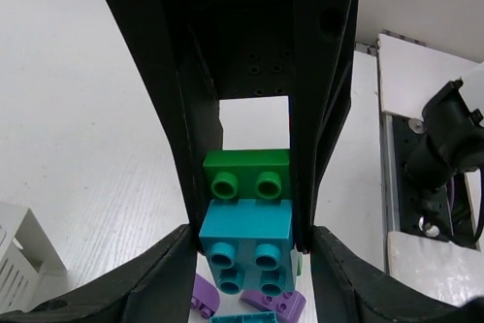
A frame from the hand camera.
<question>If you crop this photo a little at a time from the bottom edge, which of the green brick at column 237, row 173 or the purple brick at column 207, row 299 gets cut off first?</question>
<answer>the purple brick</answer>
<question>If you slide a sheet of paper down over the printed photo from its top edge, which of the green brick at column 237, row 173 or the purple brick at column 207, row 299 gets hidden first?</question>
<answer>the green brick</answer>
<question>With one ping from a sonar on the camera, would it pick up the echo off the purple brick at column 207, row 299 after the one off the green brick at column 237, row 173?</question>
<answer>yes</answer>
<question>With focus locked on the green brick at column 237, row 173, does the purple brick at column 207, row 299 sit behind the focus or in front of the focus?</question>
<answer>behind the focus</answer>
